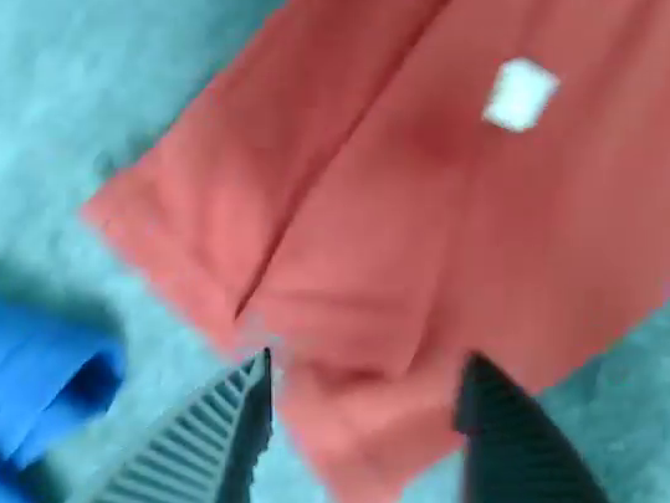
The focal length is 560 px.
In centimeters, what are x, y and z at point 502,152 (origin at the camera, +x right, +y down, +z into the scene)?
(5.1, -3.0, 17.5)

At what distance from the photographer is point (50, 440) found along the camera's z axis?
181mm

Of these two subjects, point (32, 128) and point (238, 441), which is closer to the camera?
point (238, 441)

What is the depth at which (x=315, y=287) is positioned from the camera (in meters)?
0.186

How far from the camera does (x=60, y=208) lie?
0.181m

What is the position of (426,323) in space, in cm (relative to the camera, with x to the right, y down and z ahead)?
(3.1, 2.4, 19.0)

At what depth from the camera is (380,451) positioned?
0.664 feet

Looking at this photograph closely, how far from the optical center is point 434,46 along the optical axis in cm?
16.7

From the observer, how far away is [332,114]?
172mm

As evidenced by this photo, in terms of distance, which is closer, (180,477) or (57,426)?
(180,477)

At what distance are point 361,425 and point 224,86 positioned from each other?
12.4 cm

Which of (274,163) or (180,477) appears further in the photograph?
(274,163)

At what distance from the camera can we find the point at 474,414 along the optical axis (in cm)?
10.2

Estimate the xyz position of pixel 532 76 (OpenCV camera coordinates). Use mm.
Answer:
(58, -52, 169)

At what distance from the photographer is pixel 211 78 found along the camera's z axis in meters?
0.170

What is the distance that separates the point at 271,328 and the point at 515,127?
101 mm

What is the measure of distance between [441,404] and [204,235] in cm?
10.1

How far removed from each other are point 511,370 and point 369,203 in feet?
0.253

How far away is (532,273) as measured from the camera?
0.608 ft

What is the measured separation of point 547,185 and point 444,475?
108mm
